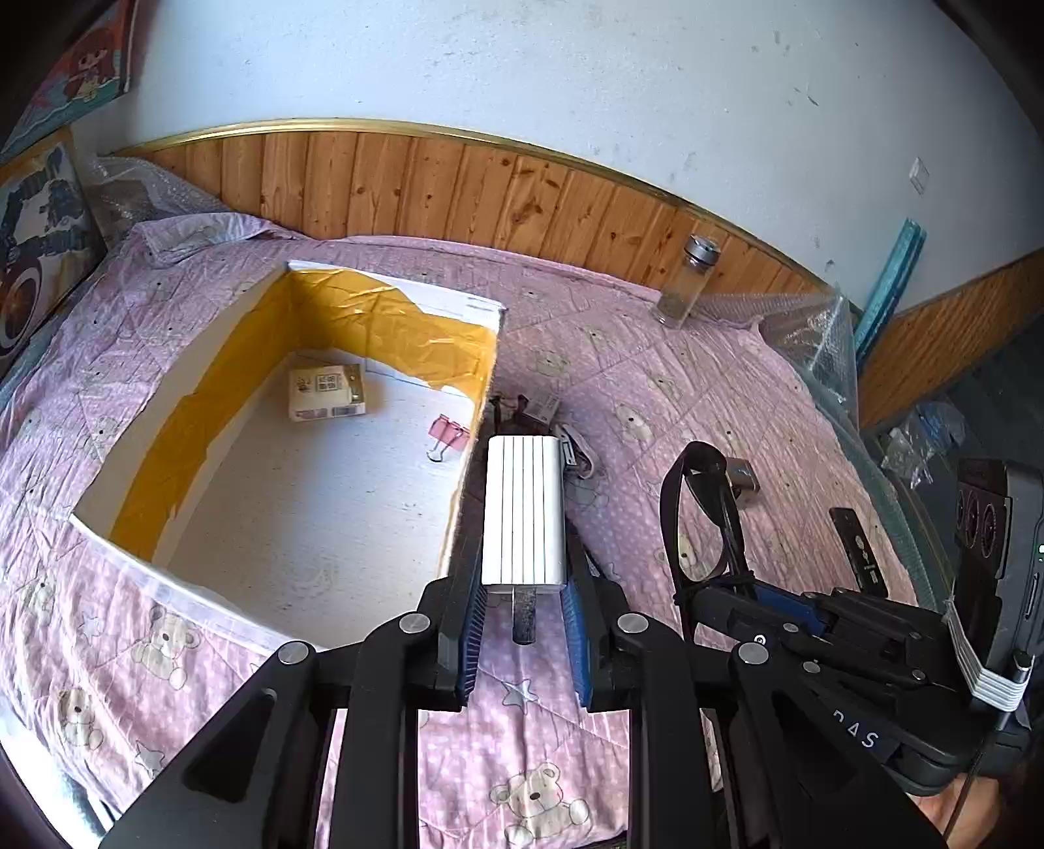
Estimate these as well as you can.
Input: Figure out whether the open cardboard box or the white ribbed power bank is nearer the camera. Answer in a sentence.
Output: In the depth comparison of the white ribbed power bank and the open cardboard box, the closer one is the white ribbed power bank.
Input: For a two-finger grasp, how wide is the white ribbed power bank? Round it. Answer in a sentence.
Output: The width of the white ribbed power bank is 2 cm.
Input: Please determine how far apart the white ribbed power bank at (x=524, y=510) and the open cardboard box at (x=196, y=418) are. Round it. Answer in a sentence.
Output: The distance of the white ribbed power bank from the open cardboard box is about 30 cm.
